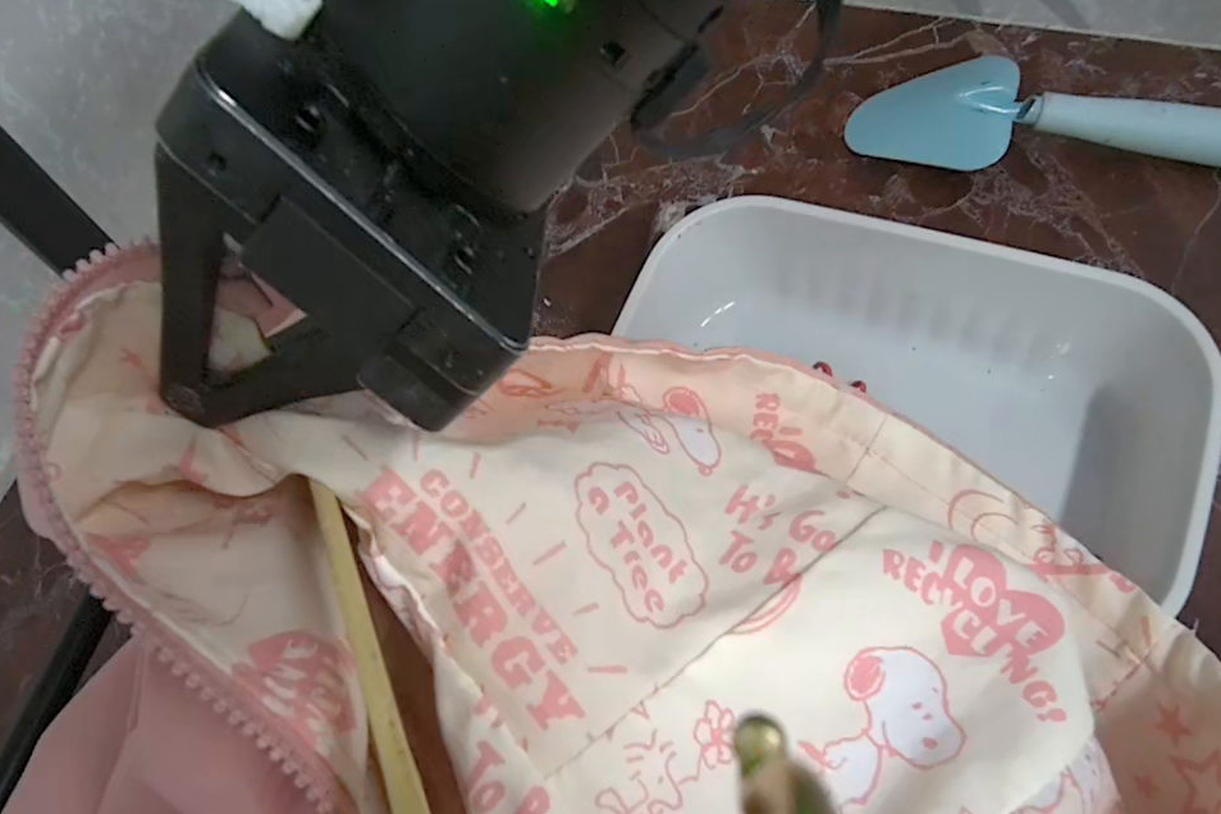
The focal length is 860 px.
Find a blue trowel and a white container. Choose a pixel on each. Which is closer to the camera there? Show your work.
Blue trowel: at (942, 120), depth ~ 46.9 cm
White container: at (1045, 361), depth ~ 41.3 cm
Compare the depths: 41.3 < 46.9
Closer: white container
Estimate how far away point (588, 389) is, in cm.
27.0
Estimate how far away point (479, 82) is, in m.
0.142
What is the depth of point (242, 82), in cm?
12.8
